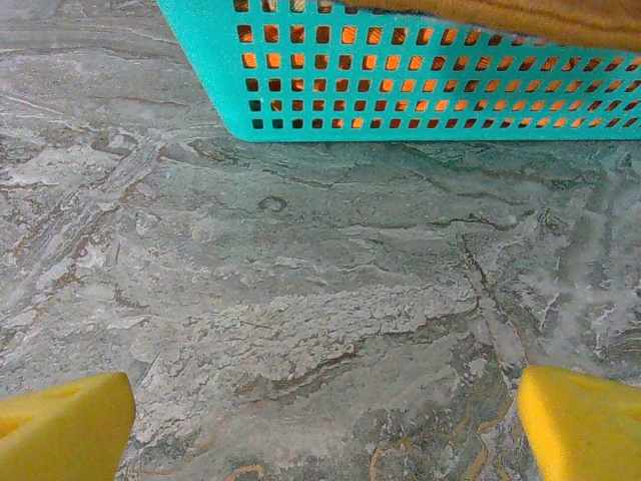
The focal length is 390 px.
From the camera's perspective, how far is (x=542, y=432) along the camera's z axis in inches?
3.37

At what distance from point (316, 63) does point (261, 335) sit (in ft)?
0.395

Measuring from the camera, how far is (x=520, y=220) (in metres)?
0.201

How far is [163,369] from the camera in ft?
0.488

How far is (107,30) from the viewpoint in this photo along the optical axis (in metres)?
0.303

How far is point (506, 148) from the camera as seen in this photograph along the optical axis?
0.772 feet

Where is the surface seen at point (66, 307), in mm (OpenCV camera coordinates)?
(-107, 28, 162)

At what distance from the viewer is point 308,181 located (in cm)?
21.2

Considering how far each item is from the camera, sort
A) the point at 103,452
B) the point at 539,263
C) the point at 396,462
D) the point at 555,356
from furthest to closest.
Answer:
the point at 539,263 → the point at 555,356 → the point at 396,462 → the point at 103,452

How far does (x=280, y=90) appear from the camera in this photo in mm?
187

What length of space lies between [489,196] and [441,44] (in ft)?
0.280

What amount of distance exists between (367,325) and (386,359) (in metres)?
0.016

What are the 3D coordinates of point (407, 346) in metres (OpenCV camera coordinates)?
(0.035, 0.043, 0.158)

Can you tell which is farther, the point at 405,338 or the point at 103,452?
the point at 405,338

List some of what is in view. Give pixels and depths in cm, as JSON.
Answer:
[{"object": "basket wall", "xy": [401, 81], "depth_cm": 18.5}]

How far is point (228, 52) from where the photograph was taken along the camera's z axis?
6.50 inches

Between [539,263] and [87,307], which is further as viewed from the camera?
[539,263]

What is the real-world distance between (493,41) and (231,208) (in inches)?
5.58
